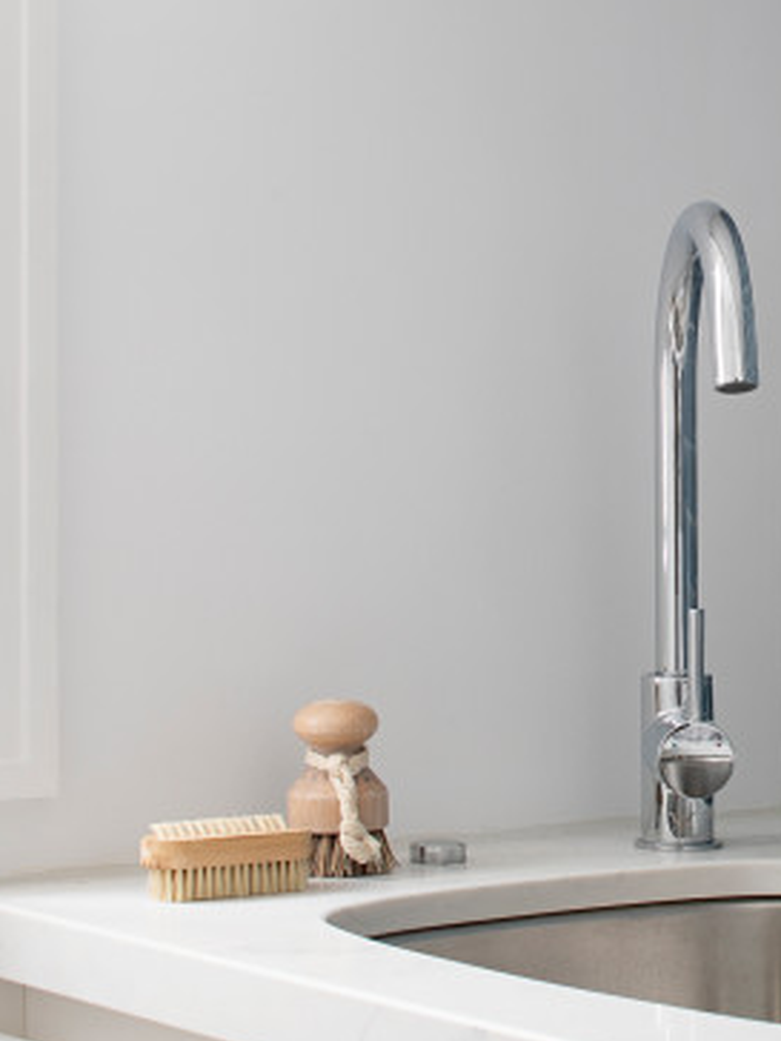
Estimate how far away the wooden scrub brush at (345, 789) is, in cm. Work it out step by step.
Opposite edges: (326, 700), (342, 878)
Actual span parallel to the image plane ≈ 10.7 cm
Span in the image = √((342 - 326)² + (878 - 700)²) = 179 px
Focal length ≈ 3010 px
Depth = focal length · actual span / span in the image = 3010 · 10.7 / 179 = 179.9 cm
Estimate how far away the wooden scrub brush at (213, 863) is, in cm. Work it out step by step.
Opposite edges: (141, 863), (308, 849)
Actual span parallel to the image plane ≈ 9.4 cm
Span in the image = √((308 - 141)² + (863 - 849)²) = 168 px
Depth = focal length · actual span / span in the image = 3010 · 9.4 / 168 = 168.4 cm
